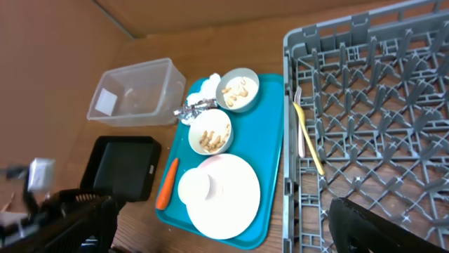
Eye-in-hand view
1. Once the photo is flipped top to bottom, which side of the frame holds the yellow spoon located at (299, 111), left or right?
Right.
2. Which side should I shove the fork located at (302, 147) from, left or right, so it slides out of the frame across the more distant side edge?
Right.
